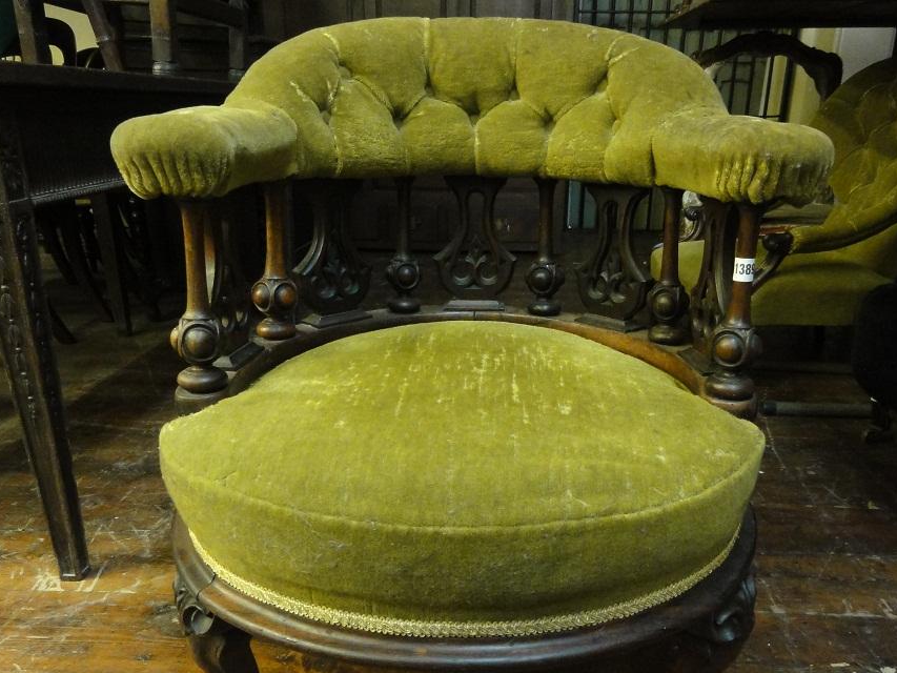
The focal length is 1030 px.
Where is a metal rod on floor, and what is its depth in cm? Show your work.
Position in the image: (817, 409)
Edges: (760, 407), (872, 410)
Apparent size = √((872 - 760)² + (410 - 407)²) = 112 px
True size ≈ 19.0 cm
Distance = focal length · true size / apparent size = 1030 · 19.0 / 112 = 174.7 cm
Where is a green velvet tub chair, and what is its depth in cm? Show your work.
Position in the image: (467, 390)
Edges: (440, 24), (483, 670)
Apparent size = √((483 - 440)² + (670 - 24)²) = 647 px
True size ≈ 53.5 cm
Distance = focal length · true size / apparent size = 1030 · 53.5 / 647 = 85.2 cm
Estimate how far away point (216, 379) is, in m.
0.889
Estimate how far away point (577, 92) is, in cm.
107.9
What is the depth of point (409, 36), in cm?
108.8
